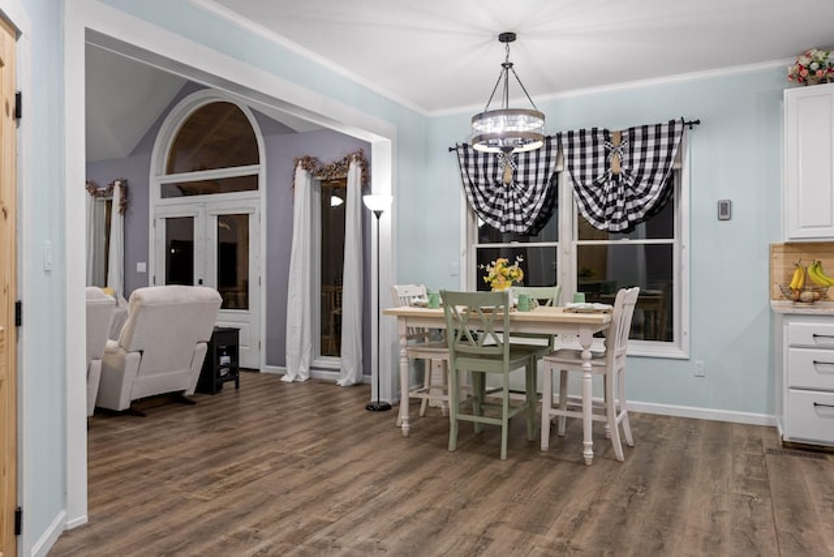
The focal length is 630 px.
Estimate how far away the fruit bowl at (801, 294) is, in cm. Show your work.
Endpoints: (779, 288), (829, 290)
Real size ≈ 33.9 cm
Size in the image = √((829 − 779)² + (290 − 288)²) = 50 px
Distance = focal length × real size / size in the image = 630 × 33.9 / 50 = 427.1 cm
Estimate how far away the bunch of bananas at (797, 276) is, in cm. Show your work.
Endpoints: (801, 263), (793, 290)
Real size ≈ 19.5 cm
Size in the image = √((801 − 793)² + (290 − 263)²) = 28 px
Distance = focal length × real size / size in the image = 630 × 19.5 / 28 = 438.8 cm
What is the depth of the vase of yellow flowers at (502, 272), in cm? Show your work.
Endpoints: (482, 276), (524, 276)
Real size ≈ 28.4 cm
Size in the image = 524 − 482 = 42 px
Distance = focal length × real size / size in the image = 630 × 28.4 / 42 = 426.0 cm
